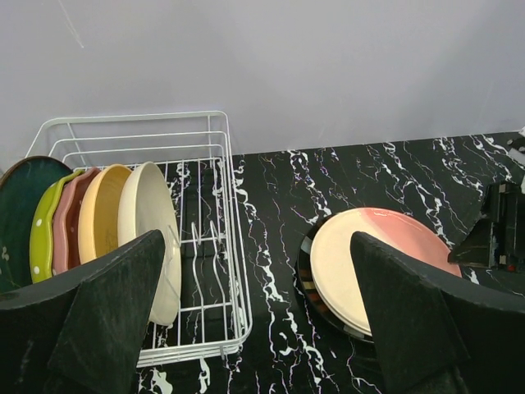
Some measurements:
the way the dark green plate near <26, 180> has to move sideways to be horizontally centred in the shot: right.
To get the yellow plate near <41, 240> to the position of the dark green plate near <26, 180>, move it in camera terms 4.3 centimetres to the left, 5.8 centimetres up and 3.8 centimetres forward.
